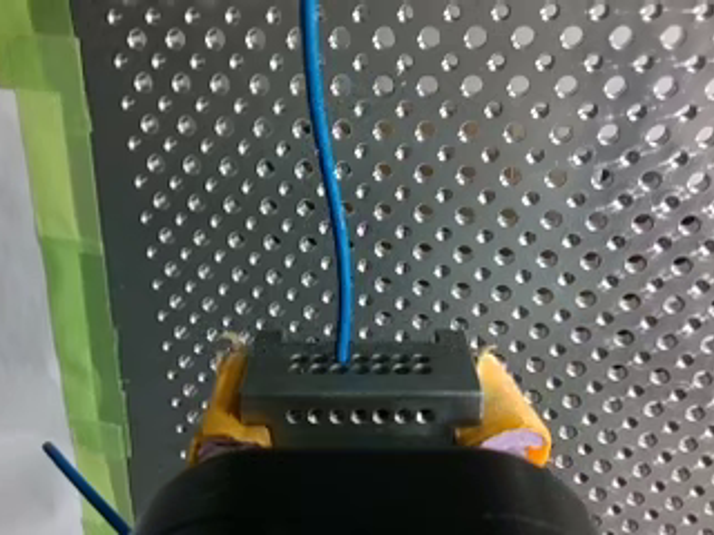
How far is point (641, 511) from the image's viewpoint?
0.376m

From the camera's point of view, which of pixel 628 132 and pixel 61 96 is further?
pixel 61 96

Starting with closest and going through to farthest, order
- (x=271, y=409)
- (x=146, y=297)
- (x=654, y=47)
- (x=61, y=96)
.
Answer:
(x=271, y=409) < (x=654, y=47) < (x=61, y=96) < (x=146, y=297)

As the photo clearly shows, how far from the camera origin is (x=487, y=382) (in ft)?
0.407

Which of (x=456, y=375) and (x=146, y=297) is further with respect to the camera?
(x=146, y=297)

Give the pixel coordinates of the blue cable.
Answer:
(331, 190)

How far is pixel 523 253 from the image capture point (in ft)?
1.082

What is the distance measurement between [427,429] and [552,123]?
0.223 metres

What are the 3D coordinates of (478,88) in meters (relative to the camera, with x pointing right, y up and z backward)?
(0.054, 0.080, -0.304)

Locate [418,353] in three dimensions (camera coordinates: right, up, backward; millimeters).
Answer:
(11, -16, -123)

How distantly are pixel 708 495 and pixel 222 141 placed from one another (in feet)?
1.048

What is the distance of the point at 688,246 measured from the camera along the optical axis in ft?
1.026

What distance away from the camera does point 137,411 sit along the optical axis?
1.386 ft

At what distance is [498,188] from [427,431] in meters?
0.222

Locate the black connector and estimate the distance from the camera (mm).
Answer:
[360, 404], 113 mm

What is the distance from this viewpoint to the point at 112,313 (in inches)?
15.56

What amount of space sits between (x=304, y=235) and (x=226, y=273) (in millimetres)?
52

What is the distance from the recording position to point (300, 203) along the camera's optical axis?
34.5 centimetres

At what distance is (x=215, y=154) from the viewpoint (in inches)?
13.45
